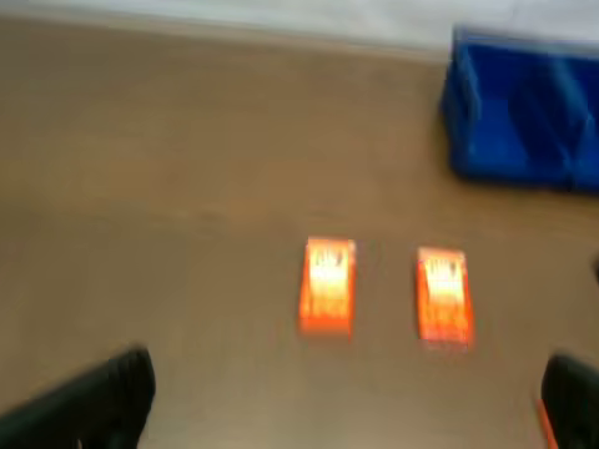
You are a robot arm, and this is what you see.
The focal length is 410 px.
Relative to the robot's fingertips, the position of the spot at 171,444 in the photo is lower.
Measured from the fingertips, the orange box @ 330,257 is 216 mm away.
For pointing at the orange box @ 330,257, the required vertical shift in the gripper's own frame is down.
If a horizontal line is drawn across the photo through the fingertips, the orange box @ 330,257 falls above it.
